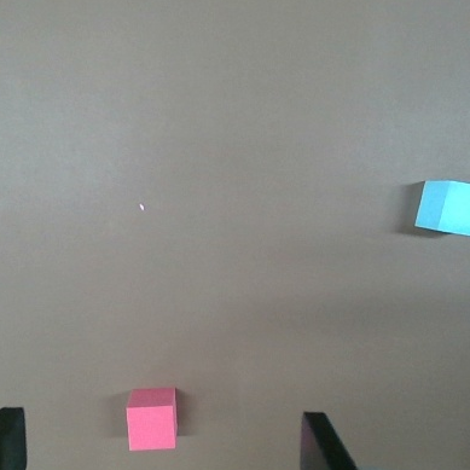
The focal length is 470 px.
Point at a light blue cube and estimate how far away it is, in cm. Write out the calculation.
Location: (453, 206)
Edge pixels: (451, 232), (459, 182)
Apparent size = √((459 - 451)² + (232 - 182)²) = 51 px
Actual size ≈ 6.0 cm
Depth = focal length × actual size / apparent size = 470 × 6.0 / 51 = 55.3 cm
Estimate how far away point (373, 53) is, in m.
0.592
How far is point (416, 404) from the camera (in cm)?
66.4
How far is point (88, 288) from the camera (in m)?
0.635
